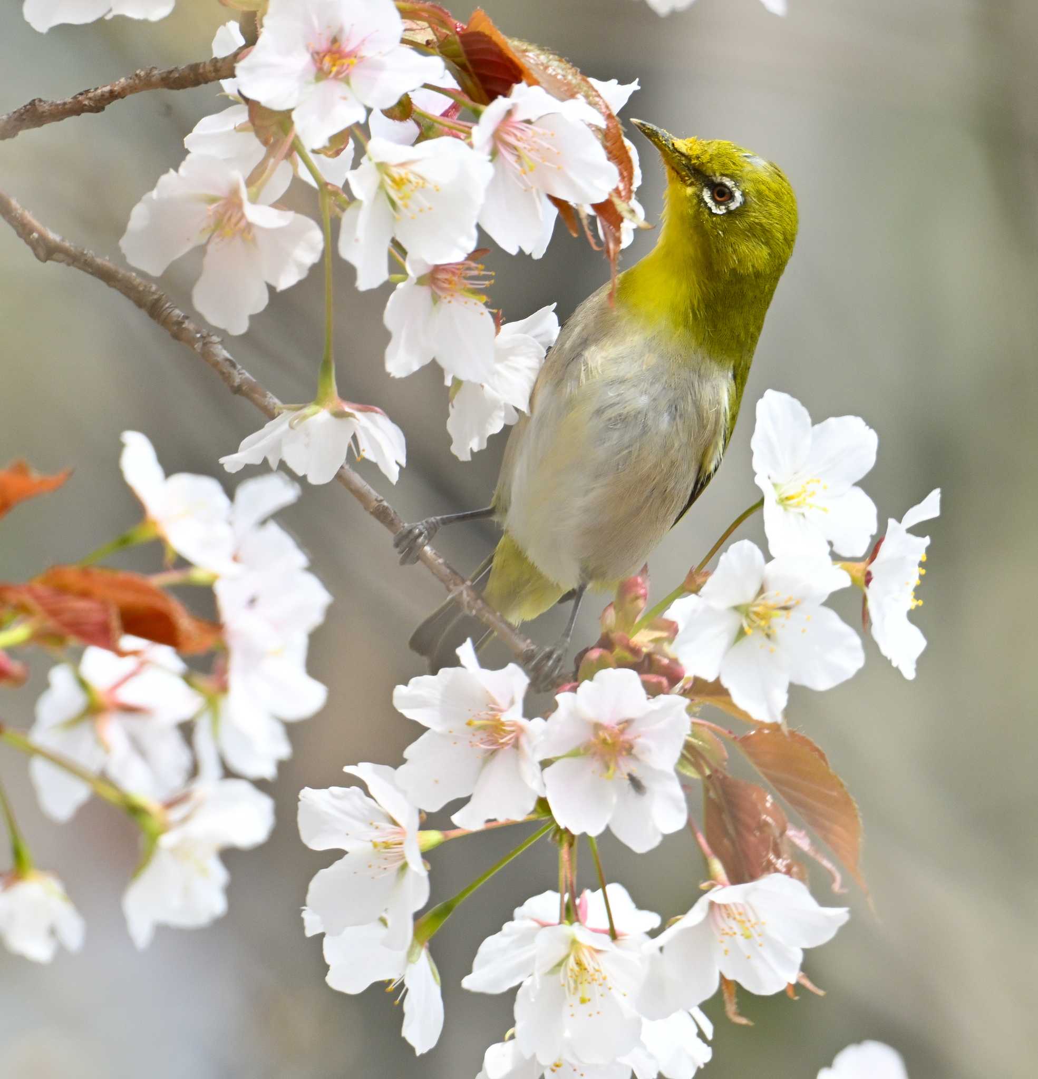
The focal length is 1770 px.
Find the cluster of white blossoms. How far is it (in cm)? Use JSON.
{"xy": [801, 574], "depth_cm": 29.9}
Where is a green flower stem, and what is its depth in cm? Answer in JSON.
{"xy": [329, 300], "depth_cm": 30.4}
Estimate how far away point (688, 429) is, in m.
0.45
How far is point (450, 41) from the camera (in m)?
0.30
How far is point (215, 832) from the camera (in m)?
0.24
